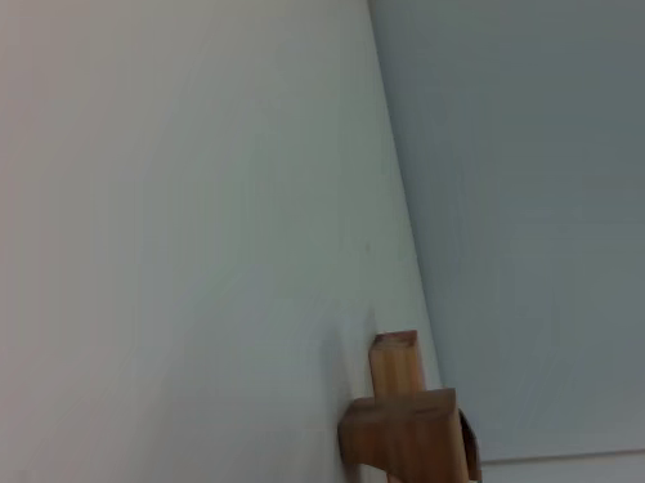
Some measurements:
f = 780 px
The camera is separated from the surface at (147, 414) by 4 inches.
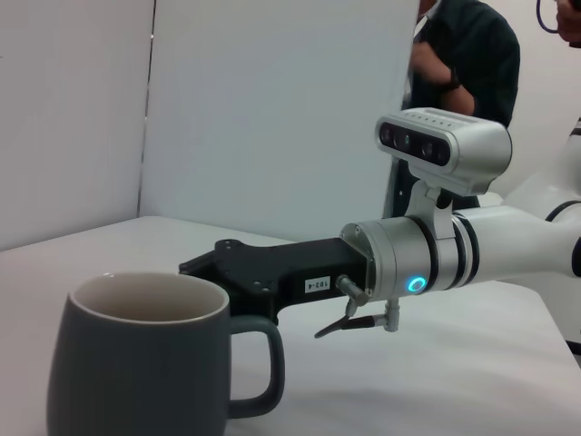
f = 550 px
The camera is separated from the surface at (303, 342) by 19 inches.
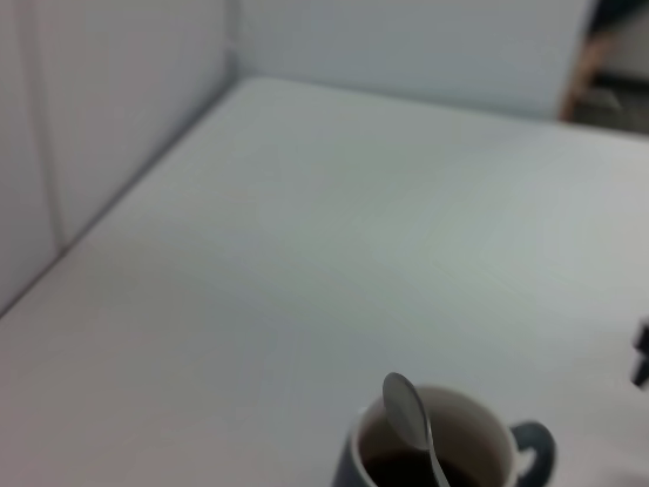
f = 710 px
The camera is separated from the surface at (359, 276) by 23 inches.
